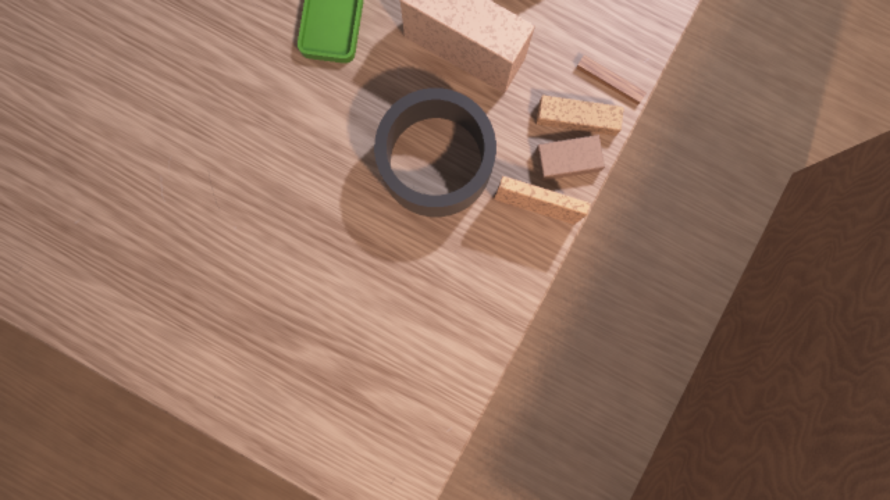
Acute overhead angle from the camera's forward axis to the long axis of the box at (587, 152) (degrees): 79 deg
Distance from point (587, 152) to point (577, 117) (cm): 3.0 centimeters
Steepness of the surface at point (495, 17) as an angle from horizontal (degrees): 0 deg
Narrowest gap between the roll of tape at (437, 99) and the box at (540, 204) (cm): 0.9 centimeters
